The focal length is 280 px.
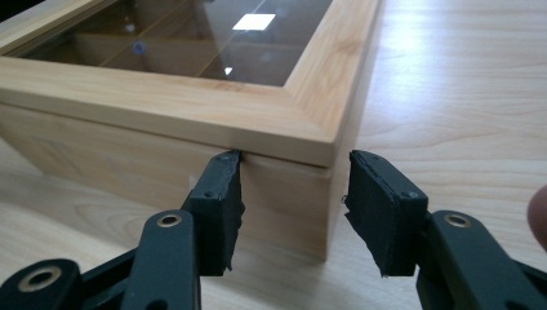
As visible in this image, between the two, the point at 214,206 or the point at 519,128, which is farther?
the point at 519,128

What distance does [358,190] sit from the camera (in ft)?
0.293

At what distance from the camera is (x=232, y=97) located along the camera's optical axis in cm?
9.0

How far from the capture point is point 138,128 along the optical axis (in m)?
0.104

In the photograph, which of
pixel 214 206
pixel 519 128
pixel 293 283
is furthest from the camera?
pixel 519 128

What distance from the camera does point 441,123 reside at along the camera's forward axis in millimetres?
203

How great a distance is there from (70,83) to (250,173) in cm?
8.7

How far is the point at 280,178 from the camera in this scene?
93 millimetres

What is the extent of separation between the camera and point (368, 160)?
0.286 ft

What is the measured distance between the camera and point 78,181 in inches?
8.17

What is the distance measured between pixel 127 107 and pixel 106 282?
58mm

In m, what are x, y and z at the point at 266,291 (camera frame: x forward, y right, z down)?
(0.142, -0.003, 0.070)

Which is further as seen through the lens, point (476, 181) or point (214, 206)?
point (476, 181)

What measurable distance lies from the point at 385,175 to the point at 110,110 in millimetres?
95

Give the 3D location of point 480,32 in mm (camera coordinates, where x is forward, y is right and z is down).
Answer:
(274, 204, -120)

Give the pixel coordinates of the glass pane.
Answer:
[213,44]

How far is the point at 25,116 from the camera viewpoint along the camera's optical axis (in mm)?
152

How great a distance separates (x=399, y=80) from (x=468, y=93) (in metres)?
0.053
